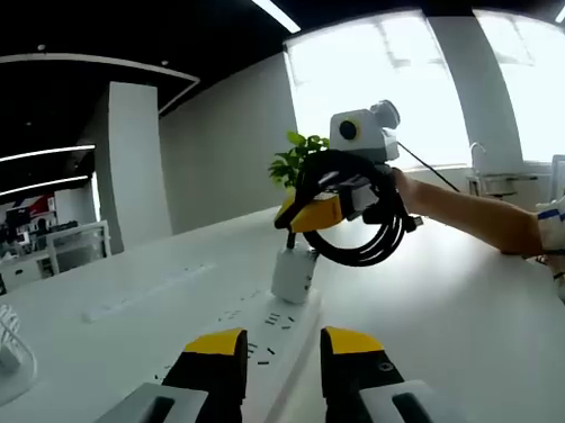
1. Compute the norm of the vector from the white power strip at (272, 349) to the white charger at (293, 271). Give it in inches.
About 2.9 inches apart.
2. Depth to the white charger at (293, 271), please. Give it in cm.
Approximately 20.8 centimeters.
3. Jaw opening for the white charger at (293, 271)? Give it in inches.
About 1.4 inches across.
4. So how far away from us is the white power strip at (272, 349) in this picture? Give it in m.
Around 0.160 meters.
